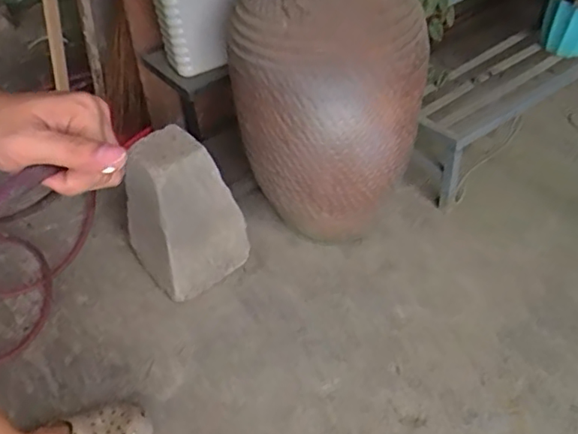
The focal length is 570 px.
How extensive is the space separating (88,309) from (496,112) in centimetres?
109.6

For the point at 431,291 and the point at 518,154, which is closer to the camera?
the point at 431,291

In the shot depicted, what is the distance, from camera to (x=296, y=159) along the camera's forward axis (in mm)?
1065

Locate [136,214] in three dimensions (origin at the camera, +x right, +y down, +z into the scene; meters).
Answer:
(-0.318, -0.006, 1.202)

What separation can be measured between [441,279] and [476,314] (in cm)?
10.0

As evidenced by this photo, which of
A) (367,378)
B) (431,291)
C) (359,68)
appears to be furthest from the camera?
(431,291)

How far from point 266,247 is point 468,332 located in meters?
0.463

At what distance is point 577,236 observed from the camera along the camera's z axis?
1.293 metres

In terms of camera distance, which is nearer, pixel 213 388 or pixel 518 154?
pixel 213 388

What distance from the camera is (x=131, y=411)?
1.002 metres

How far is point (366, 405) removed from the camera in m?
1.025

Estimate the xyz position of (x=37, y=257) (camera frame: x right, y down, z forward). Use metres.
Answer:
(-0.578, 0.092, 1.321)

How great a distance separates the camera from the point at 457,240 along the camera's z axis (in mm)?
1259

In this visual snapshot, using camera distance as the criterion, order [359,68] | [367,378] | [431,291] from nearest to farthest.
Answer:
[359,68]
[367,378]
[431,291]

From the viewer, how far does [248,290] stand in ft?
3.999

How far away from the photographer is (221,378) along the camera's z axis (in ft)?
3.565

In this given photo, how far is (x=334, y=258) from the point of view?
4.128 ft

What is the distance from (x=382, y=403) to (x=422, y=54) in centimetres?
61.9

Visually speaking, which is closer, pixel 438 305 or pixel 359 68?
pixel 359 68

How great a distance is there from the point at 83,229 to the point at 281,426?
0.663m

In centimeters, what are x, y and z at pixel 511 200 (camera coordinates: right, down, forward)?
(54.1, -3.9, 139.5)

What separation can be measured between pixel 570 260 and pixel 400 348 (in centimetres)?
44.0

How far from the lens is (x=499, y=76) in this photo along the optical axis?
1.455 meters
